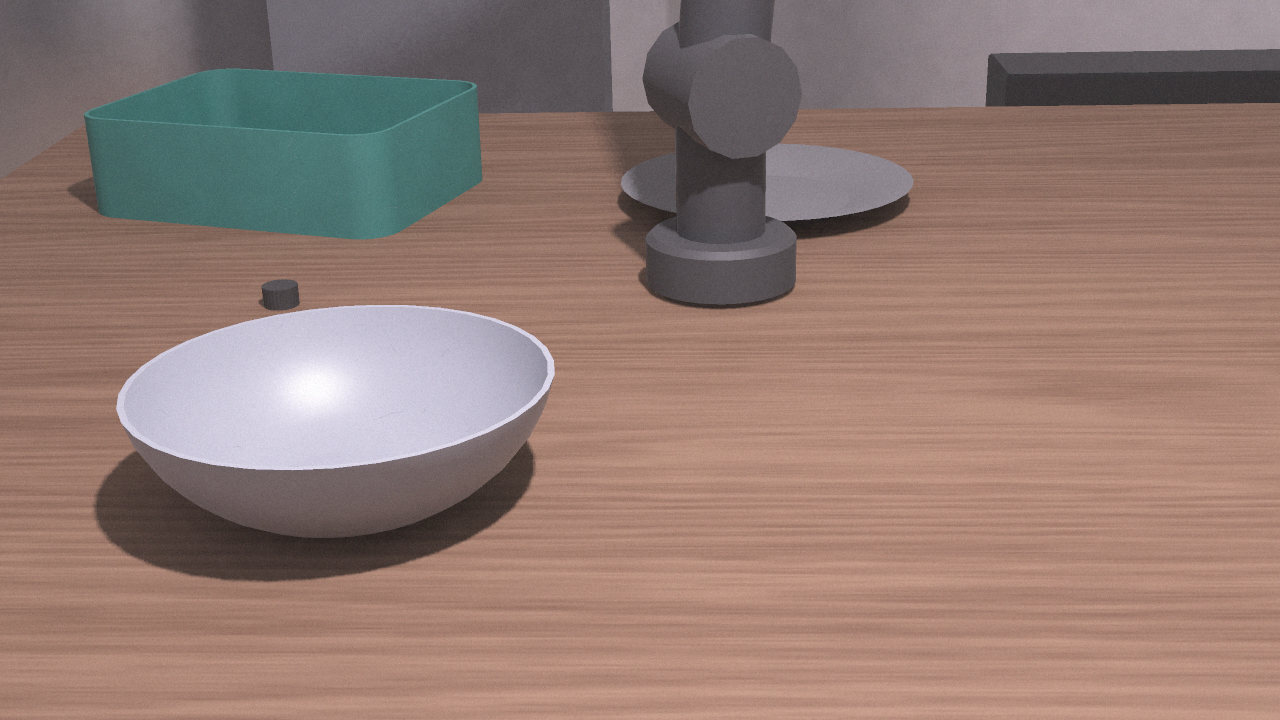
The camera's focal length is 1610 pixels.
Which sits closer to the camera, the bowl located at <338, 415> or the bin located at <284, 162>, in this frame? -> the bowl
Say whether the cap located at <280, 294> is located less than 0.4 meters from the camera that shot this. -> no
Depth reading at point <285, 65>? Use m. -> approximately 2.389 meters
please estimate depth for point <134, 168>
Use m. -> approximately 1.141 meters
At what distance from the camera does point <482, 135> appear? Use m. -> approximately 1.370 meters
